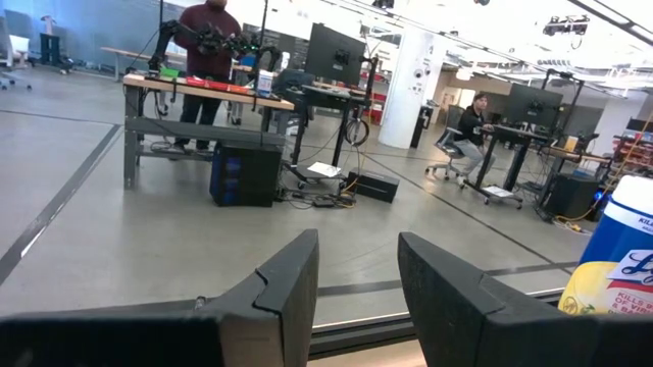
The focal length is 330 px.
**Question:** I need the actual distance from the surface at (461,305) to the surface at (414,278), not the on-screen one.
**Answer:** 2.4 cm

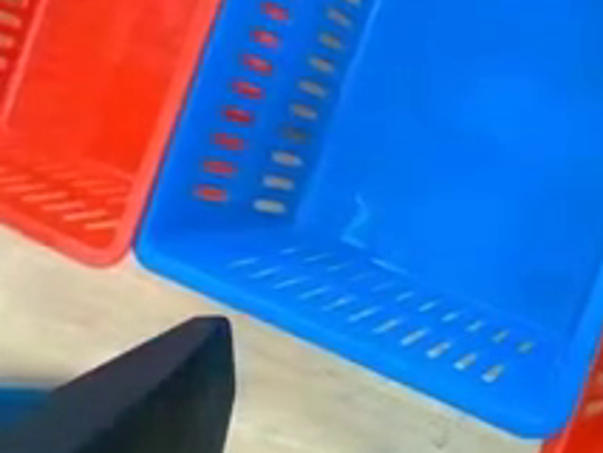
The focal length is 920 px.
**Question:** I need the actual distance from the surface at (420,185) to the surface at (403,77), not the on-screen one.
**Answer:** 3.1 cm

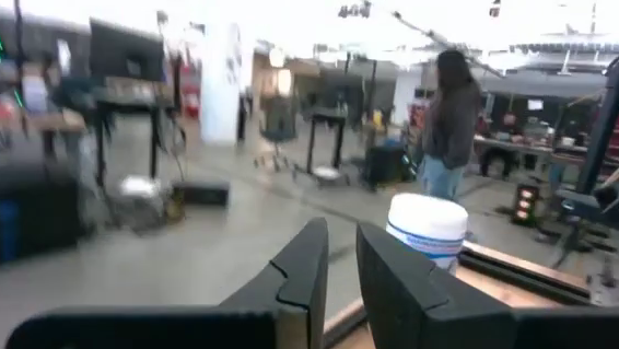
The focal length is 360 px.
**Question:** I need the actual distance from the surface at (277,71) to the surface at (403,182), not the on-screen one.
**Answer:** 212.5 cm

